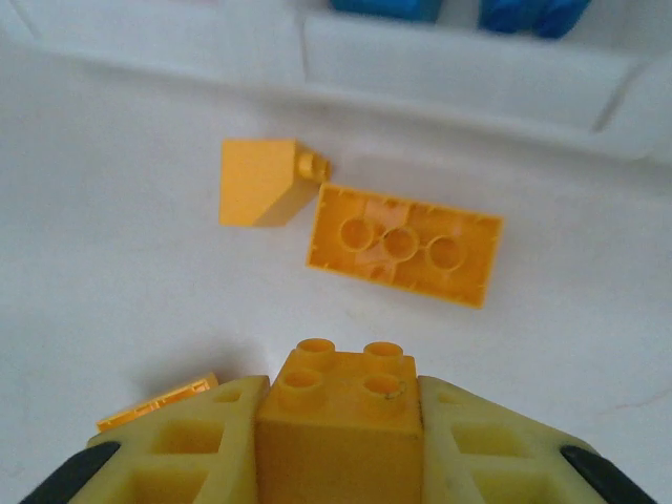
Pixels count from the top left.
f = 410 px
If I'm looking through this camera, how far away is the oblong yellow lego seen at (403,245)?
15 cm
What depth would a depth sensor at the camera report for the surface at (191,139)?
19 cm
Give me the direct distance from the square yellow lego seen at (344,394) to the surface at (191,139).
15 cm
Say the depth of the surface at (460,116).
13 cm
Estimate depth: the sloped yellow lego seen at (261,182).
15 cm
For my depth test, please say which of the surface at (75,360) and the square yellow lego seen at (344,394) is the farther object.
the surface at (75,360)
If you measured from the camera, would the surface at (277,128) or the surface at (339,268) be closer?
the surface at (339,268)
